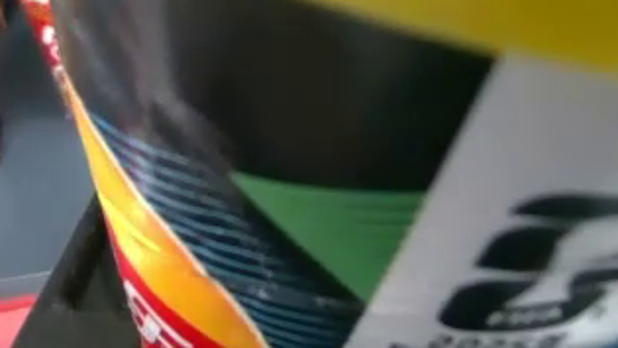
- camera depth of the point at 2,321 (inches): 12
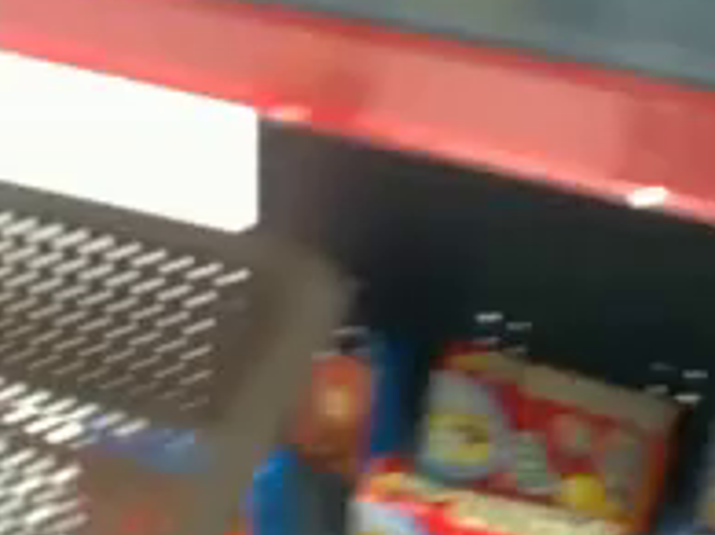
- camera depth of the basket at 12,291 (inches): 18
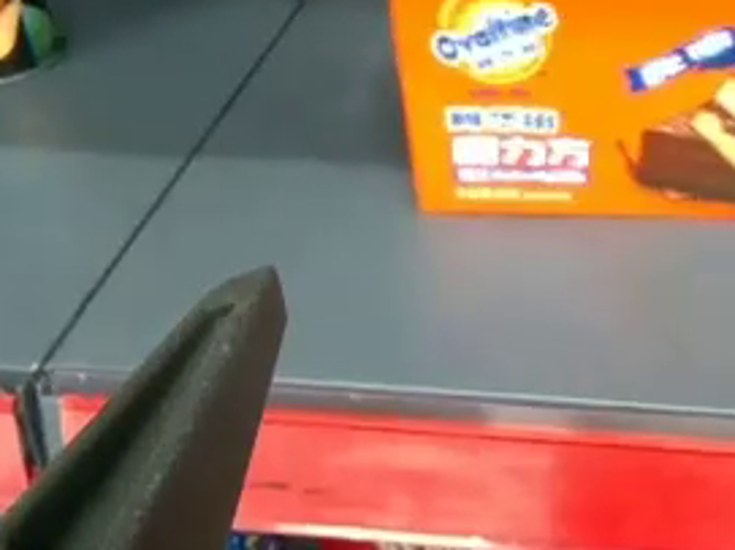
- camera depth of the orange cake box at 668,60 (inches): 11
